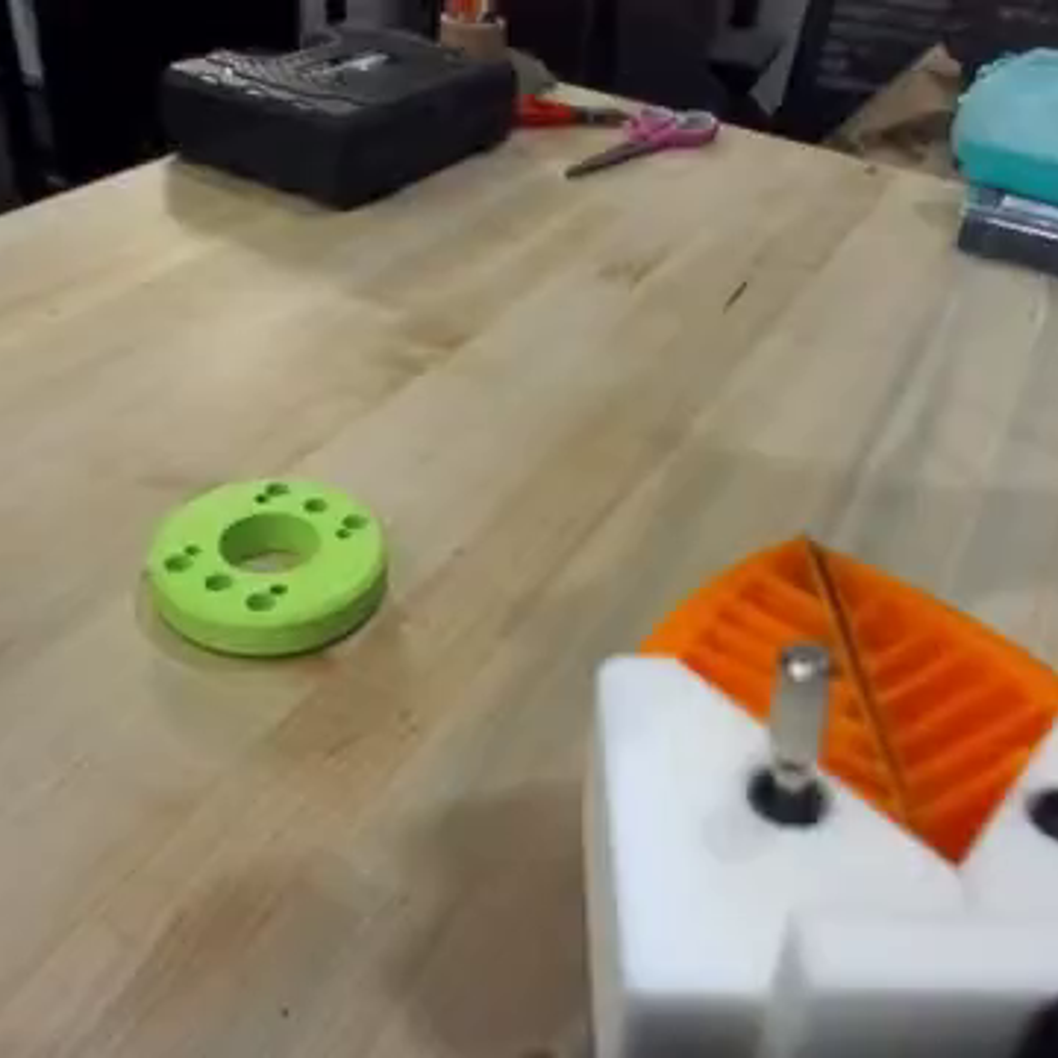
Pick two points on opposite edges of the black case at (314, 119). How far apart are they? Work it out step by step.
Actual span ≈ 26.3 cm
Edge pixels: (163, 119), (512, 119)
Span in the image = 512 − 163 = 349 px
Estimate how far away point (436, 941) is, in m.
0.31
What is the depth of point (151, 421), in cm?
50.1
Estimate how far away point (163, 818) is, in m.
0.33
